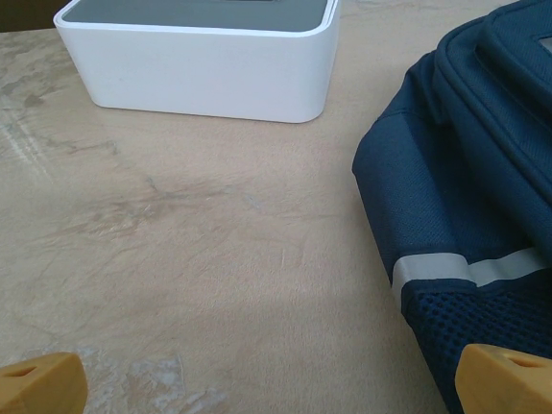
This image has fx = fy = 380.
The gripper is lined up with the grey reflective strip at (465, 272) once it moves 0.068m right and 0.001m up.
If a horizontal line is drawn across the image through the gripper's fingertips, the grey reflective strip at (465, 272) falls above it.
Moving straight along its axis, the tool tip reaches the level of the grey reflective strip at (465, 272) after 0.044m.
